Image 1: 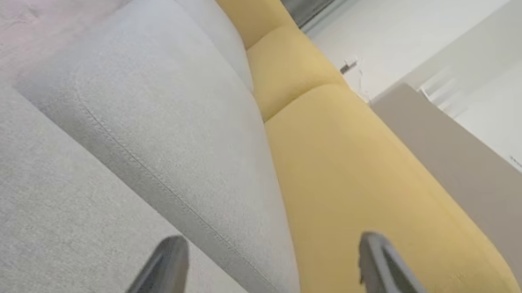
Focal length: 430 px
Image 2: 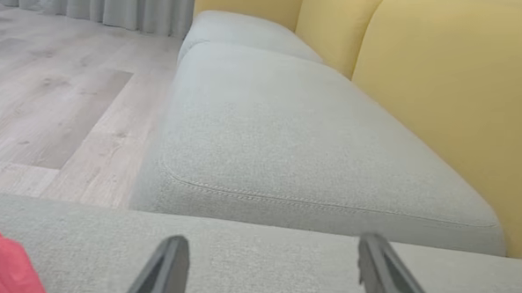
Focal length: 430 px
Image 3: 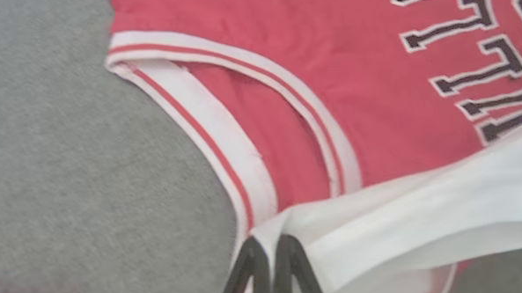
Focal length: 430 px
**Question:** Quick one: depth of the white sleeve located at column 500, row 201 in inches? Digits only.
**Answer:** 5.0

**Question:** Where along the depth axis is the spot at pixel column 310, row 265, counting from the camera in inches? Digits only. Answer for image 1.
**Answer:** 35.1

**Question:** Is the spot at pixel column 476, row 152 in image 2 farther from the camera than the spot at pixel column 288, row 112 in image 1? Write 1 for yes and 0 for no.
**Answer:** 0

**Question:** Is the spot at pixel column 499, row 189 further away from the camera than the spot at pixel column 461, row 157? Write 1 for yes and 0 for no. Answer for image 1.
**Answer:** 0

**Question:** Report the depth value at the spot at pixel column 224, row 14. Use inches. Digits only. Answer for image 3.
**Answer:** 9.3

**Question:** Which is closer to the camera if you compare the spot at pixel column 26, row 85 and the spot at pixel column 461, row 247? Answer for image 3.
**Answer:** spot at pixel column 461, row 247

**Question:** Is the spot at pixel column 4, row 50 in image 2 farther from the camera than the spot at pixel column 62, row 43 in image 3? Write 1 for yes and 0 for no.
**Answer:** 1

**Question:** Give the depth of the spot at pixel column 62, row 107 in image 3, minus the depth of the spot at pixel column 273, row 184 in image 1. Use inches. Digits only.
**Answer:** -33.0

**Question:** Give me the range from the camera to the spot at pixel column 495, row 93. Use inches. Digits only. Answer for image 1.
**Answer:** 75.7

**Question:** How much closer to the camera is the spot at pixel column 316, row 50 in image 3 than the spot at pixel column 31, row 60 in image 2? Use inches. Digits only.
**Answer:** 75.4

